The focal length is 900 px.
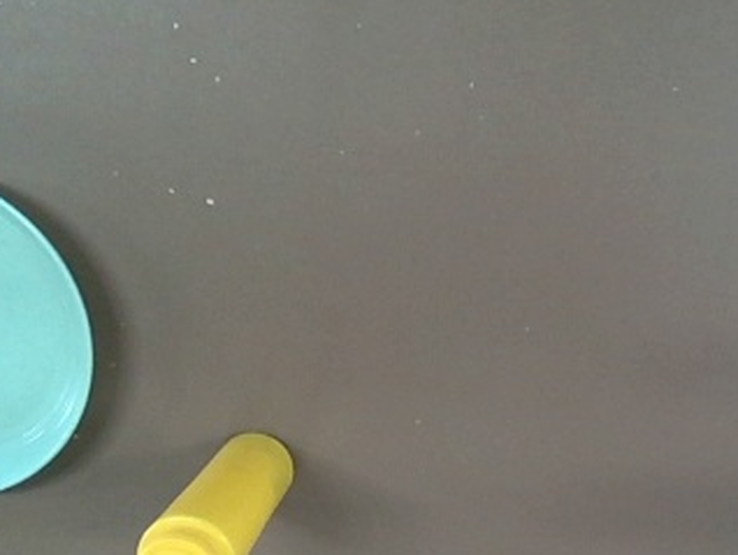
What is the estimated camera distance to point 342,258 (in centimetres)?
53.8

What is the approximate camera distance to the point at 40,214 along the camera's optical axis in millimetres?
559

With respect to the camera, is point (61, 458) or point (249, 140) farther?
point (61, 458)

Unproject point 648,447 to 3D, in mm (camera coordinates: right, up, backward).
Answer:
(172, -104, -529)

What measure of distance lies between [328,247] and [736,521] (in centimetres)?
30.5

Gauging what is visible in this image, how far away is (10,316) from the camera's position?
0.567 m

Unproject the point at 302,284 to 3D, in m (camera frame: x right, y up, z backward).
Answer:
(-0.037, -0.005, -0.543)

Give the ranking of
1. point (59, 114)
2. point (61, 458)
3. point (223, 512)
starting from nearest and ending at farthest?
point (223, 512)
point (59, 114)
point (61, 458)

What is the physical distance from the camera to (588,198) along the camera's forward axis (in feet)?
1.683

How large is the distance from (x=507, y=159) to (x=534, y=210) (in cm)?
3.3

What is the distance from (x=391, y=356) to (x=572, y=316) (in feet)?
0.363

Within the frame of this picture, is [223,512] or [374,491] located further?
[374,491]

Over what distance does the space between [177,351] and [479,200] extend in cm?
20.3

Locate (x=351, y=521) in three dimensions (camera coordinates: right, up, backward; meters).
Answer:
(-0.011, -0.155, -0.563)

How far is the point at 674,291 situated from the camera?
0.513 meters

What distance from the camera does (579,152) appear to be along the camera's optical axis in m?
0.510

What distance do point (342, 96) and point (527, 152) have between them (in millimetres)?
108

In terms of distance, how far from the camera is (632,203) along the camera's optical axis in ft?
1.672

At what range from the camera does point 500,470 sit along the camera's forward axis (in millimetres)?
544

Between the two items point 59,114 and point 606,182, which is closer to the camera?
point 606,182

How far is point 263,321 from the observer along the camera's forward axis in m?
0.551

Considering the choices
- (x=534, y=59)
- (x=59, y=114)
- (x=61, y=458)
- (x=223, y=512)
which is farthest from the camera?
(x=61, y=458)

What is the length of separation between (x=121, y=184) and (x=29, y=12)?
0.102 meters
